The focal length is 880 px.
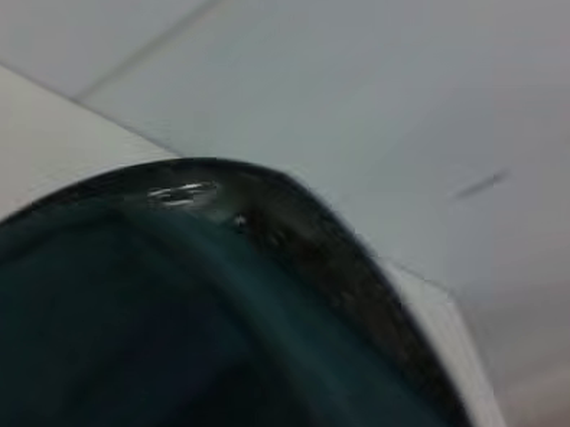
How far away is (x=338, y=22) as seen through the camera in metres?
0.51

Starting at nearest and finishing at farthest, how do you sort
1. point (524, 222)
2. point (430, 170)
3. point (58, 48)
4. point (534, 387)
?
point (58, 48) < point (430, 170) < point (524, 222) < point (534, 387)

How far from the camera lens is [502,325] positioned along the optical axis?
1127mm

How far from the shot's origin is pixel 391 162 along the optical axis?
0.69 meters

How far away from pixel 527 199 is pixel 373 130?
23.8cm

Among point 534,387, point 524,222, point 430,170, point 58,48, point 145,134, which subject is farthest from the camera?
point 534,387

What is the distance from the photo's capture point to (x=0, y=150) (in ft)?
1.43

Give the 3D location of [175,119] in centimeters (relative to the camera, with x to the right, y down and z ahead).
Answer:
(-7.0, -6.1, 55.8)

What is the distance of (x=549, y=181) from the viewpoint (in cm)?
78.7

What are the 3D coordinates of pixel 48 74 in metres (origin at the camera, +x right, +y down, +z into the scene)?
(-0.133, -0.079, 0.486)

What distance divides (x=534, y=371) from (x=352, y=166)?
0.81 metres

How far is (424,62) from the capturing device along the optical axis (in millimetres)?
575

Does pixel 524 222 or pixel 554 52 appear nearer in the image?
pixel 554 52

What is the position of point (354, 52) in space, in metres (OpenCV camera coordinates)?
(0.042, -0.099, 0.545)

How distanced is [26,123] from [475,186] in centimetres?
42.1

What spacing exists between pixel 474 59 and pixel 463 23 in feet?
0.14

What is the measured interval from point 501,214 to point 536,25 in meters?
0.29

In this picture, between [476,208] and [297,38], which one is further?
[476,208]

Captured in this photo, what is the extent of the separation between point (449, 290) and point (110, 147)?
550 mm

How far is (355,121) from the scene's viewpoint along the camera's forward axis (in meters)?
0.62

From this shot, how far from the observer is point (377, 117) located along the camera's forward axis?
623 mm

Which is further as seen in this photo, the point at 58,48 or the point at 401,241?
the point at 401,241

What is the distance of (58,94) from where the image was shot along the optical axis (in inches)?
19.96
